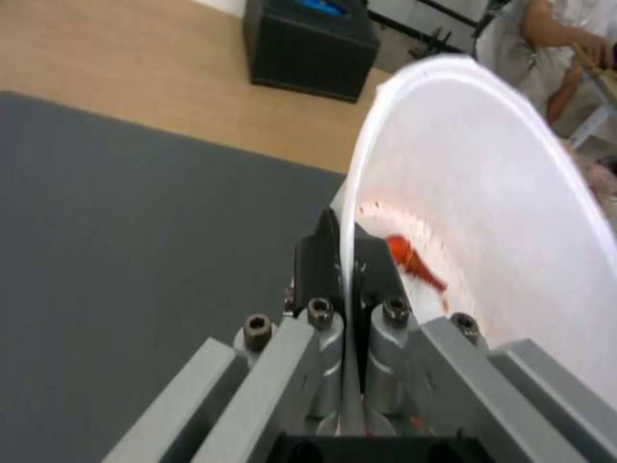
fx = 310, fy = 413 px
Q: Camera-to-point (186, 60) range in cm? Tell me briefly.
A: Close to 53.8 cm.
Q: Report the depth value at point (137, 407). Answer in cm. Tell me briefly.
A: Depth: 26.2 cm.
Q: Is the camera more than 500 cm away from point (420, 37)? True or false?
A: false
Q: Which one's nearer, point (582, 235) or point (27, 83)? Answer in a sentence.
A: The closer one is point (582, 235).
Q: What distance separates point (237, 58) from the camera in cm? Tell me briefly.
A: Roughly 58.4 cm.
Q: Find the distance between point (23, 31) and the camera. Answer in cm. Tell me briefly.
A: 45.2 cm from the camera.
